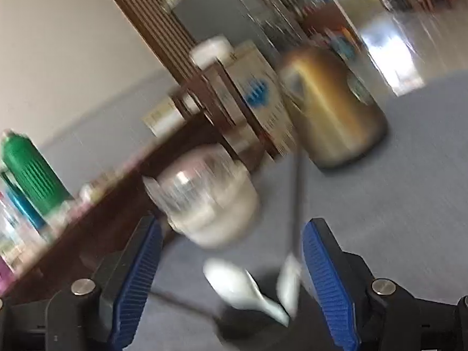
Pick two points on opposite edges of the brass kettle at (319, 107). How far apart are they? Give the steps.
True size ~ 13.7 cm
Edges: (293, 125), (361, 81)
Size in pixels = sqrt((361 - 293)**2 + (125 - 81)**2) = 81 px
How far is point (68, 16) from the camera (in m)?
2.117
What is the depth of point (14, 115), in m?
1.531
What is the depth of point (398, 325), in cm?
6.1
